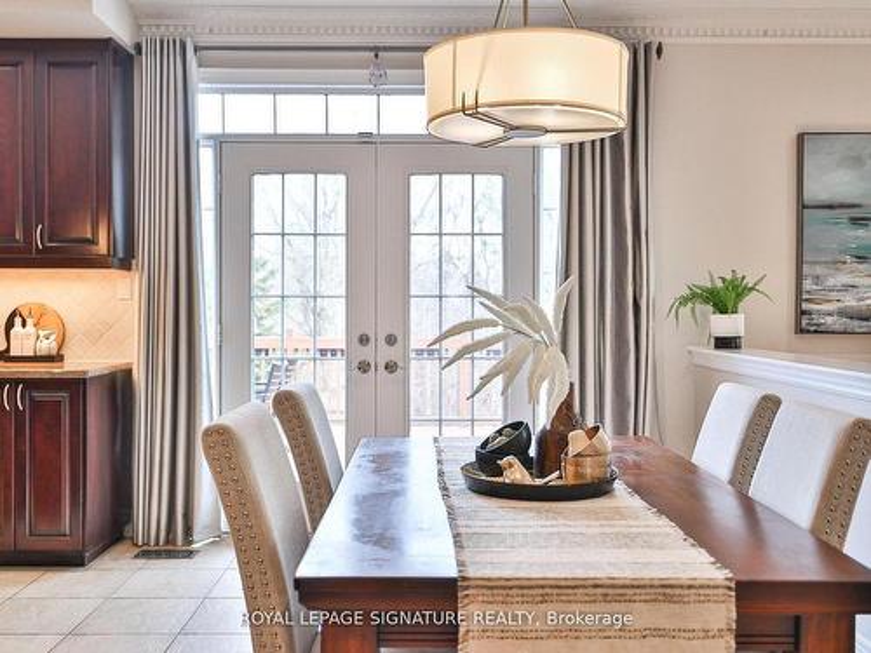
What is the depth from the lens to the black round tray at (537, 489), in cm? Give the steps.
Edges: (464, 479), (613, 487)
Real span across the view ≈ 36.8 cm
Span in the image = √((613 − 464)² + (487 − 479)²) = 149 px
Focal length ≈ 790 px
Distance from the camera = focal length × real span ÷ span in the image = 790 × 36.8 ÷ 149 = 195.1 cm
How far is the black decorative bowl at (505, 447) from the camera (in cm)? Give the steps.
Edges: (475, 449), (530, 449)
Real span across the view ≈ 15.1 cm
Span in the image = 530 − 475 = 55 px
Distance from the camera = focal length × real span ÷ span in the image = 790 × 15.1 ÷ 55 = 216.9 cm
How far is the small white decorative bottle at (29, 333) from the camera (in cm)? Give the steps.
Edges: (31, 317), (28, 356)
Real span across the view ≈ 20.3 cm
Span in the image = √((31 − 28)² + (356 − 317)²) = 39 px
Distance from the camera = focal length × real span ÷ span in the image = 790 × 20.3 ÷ 39 = 411.2 cm
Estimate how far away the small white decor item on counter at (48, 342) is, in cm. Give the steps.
Edges: (46, 329), (46, 355)
Real span across the view ≈ 13.9 cm
Span in the image = 355 − 329 = 26 px
Distance from the camera = focal length × real span ÷ span in the image = 790 × 13.9 ÷ 26 = 422.3 cm
